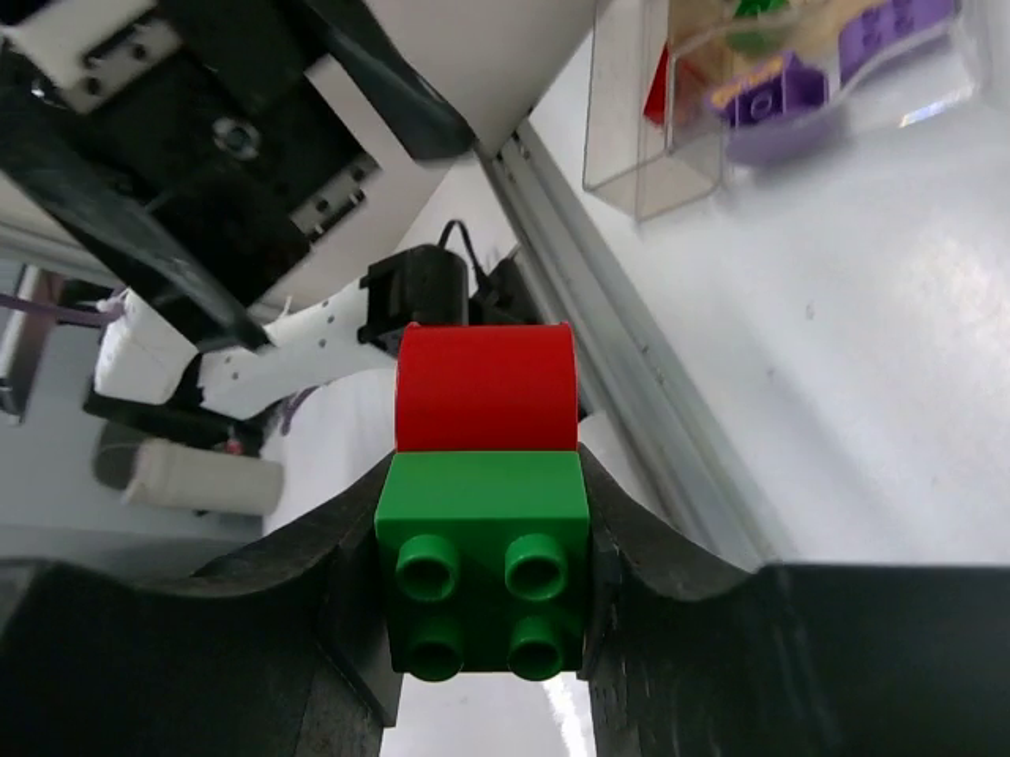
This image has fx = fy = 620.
Judging by the image, how wide do you think the red rounded brick @ (483,387) is? around 0.031 metres
Could you estimate how far the red rounded brick @ (483,387) is from the camera? around 0.107 metres
Which of the purple brick @ (770,98) and the green brick @ (483,576) is at the greater distance from the camera? the purple brick
